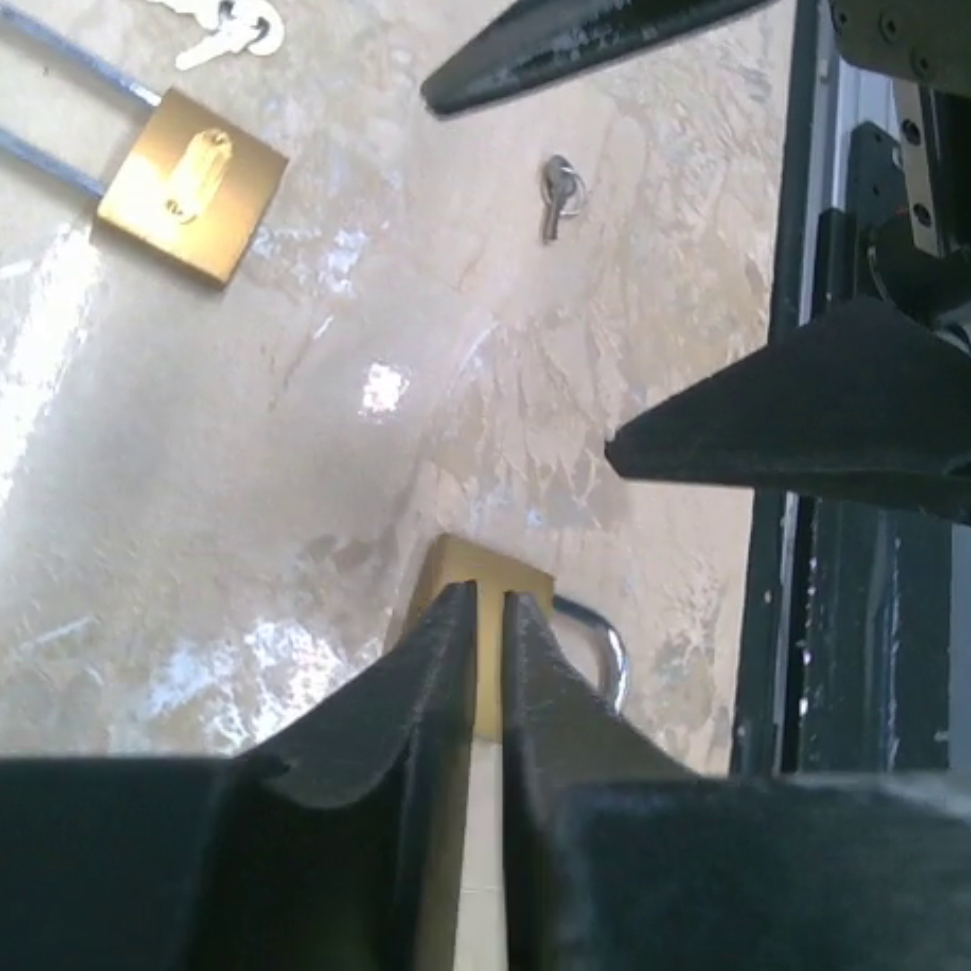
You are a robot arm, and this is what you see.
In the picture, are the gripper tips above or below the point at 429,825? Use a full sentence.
In the picture, the gripper tips are above the point at 429,825.
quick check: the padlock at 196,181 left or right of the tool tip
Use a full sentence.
The lateral correction needed for the padlock at 196,181 is to the left.
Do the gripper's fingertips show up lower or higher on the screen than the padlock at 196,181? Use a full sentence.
The gripper's fingertips are lower in the photo.
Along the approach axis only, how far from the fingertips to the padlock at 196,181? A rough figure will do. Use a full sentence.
Moving straight along its axis, the tool tip reaches the level of the padlock at 196,181 after 0.18m.
